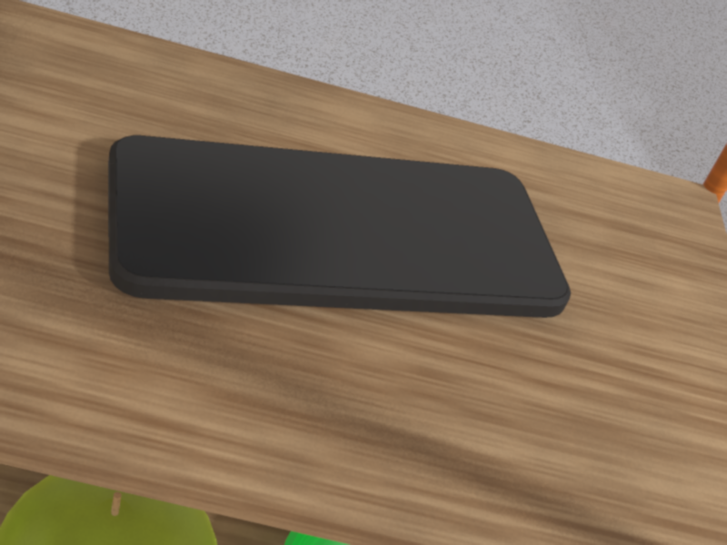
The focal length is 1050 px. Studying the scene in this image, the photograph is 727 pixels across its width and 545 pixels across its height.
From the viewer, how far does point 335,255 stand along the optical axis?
12.34 inches

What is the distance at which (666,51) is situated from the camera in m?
2.38

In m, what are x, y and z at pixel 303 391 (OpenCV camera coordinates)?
(-0.016, 0.032, 0.282)

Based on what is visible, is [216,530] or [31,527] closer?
[31,527]

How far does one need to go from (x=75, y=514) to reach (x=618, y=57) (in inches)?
83.70

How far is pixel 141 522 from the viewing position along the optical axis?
354mm

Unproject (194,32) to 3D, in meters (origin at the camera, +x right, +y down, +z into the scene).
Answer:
(-0.313, -0.446, 1.945)

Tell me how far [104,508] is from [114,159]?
0.12 meters

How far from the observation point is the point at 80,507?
0.35 metres

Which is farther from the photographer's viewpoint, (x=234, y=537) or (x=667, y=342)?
(x=234, y=537)

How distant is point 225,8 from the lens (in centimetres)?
203.7

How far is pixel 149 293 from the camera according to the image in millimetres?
290

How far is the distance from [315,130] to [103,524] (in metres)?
0.15

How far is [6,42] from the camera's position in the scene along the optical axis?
36.7 cm

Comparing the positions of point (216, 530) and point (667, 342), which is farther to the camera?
point (216, 530)

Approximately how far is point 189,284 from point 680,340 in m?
0.16

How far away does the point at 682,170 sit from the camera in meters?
2.01
